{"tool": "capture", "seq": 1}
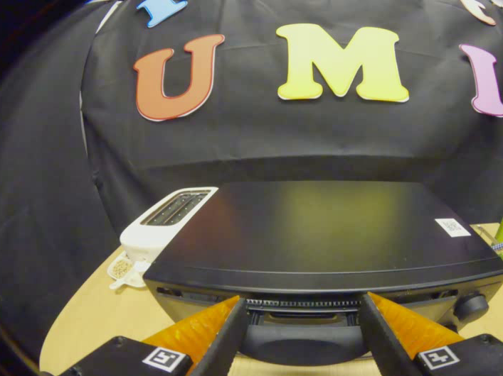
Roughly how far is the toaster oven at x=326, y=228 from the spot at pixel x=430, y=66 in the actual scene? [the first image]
~64.1 cm.

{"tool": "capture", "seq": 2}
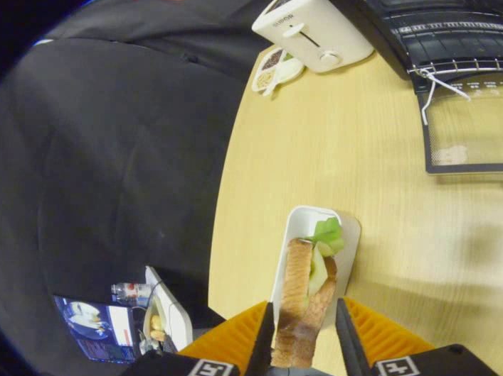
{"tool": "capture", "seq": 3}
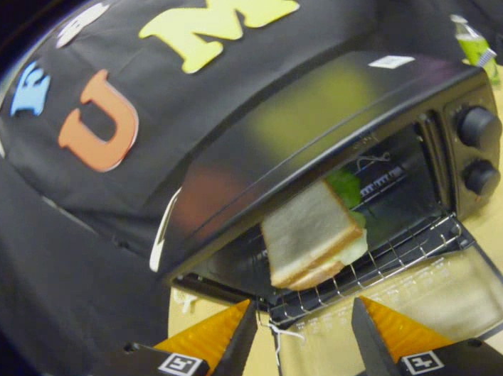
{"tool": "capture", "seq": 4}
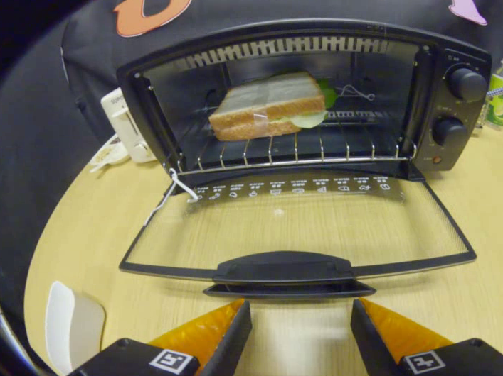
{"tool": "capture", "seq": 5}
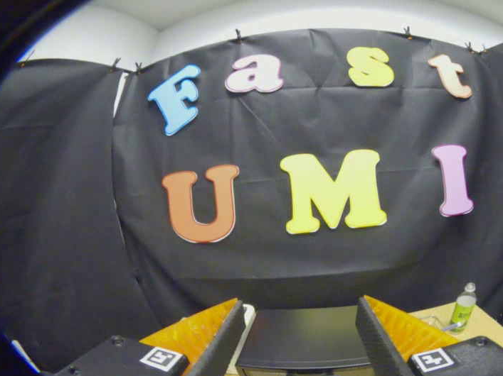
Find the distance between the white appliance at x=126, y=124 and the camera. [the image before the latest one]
~32.8 cm.

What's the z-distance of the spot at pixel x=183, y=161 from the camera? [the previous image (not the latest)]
~26.2 cm.

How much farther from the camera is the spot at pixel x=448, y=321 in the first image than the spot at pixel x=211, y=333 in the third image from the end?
2.4 cm.

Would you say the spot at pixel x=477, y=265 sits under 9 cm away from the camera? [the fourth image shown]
No.

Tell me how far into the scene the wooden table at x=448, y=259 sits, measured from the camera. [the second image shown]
~14.4 cm.

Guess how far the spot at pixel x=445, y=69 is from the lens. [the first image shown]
~38.0 cm.

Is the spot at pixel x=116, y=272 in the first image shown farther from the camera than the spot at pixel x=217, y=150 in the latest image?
No.

